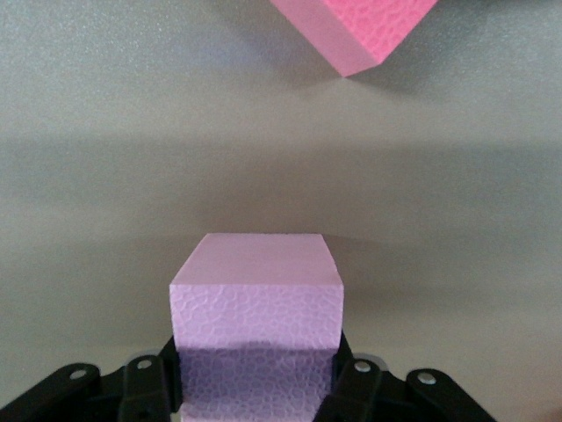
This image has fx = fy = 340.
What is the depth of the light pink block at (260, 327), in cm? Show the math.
Physical size ≈ 5.7 cm
Endpoints: (173, 327), (341, 327)
Size in the image = 341 - 173 = 168 px
Distance = focal length * physical size / size in the image = 340 * 5.7 / 168 = 11.5 cm
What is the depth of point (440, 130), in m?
0.158
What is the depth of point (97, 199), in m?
0.165
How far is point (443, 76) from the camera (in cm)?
15.0
